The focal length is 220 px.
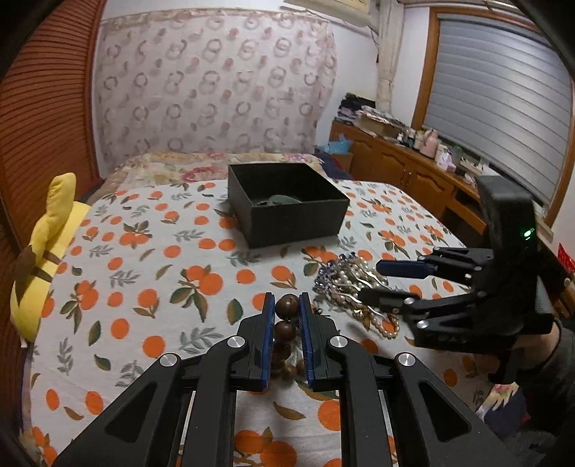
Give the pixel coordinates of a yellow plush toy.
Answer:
[46, 248]

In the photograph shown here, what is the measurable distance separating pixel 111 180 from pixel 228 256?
1.063 metres

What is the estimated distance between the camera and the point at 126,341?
0.137m

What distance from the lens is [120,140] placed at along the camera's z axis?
144.1cm

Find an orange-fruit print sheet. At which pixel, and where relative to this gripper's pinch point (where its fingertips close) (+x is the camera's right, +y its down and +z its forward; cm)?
(161,287), offset (-12.2, 0.7, 5.8)

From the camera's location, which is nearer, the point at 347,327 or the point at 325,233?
the point at 347,327

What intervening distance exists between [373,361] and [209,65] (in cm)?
218.8

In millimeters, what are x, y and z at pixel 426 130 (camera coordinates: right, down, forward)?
(1284, -1064, 1550)

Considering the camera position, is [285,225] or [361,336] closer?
[361,336]

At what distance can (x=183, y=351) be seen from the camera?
146 mm

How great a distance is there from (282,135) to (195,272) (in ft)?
7.055

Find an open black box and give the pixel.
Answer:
(287, 203)

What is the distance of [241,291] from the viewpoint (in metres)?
0.204

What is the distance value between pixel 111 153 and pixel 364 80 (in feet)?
8.870

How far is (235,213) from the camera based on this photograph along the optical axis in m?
0.295

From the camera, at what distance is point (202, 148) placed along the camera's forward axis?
1.853 meters

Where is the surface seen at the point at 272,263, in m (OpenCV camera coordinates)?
(-0.016, 0.020, 0.240)

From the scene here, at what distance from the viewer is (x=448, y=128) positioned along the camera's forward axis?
1.336 m

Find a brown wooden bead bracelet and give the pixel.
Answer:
(285, 329)

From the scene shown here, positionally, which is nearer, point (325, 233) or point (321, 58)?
point (325, 233)

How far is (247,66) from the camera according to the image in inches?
58.46

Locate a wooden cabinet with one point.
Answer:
(413, 172)
